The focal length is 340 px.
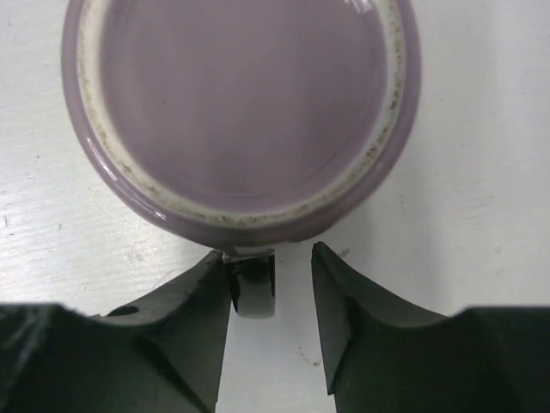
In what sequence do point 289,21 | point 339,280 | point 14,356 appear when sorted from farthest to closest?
point 339,280, point 289,21, point 14,356

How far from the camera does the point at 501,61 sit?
0.510 feet

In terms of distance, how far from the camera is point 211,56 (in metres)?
0.074

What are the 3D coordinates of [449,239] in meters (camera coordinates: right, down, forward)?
(0.085, 0.015, 0.164)

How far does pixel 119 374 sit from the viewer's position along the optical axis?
0.150ft

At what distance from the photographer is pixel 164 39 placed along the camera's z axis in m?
0.073

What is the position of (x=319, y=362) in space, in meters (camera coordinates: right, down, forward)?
(0.022, 0.078, 0.169)

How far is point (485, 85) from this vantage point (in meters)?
0.156

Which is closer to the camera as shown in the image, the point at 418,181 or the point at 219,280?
the point at 219,280

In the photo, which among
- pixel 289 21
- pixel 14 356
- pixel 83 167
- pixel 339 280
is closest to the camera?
pixel 14 356

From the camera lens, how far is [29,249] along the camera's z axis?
159 mm

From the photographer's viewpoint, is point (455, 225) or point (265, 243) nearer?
point (265, 243)

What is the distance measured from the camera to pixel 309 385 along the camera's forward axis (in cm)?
17.0

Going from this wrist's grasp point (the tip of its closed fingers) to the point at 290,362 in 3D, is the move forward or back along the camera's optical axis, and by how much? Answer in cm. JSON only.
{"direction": "forward", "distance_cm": 1.9}

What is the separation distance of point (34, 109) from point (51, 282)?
8.2 cm

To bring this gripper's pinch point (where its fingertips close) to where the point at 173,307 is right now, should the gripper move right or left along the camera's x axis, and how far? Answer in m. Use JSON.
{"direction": "left", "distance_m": 0.022}

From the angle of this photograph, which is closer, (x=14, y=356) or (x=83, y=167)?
(x=14, y=356)

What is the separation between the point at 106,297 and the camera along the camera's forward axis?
16.3 centimetres

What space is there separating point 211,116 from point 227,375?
0.464 feet

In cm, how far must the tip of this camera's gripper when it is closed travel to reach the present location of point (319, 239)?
2.6

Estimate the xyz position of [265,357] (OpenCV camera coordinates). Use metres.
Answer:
(-0.006, 0.075, 0.168)

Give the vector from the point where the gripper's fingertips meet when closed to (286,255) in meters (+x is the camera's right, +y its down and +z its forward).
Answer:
(0.006, 0.005, 0.013)

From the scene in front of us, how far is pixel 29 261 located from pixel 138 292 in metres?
0.054

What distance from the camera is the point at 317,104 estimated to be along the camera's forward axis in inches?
2.98

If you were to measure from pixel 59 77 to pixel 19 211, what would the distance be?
6.6 centimetres

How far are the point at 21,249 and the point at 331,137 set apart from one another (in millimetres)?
162

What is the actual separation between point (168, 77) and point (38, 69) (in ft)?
0.389
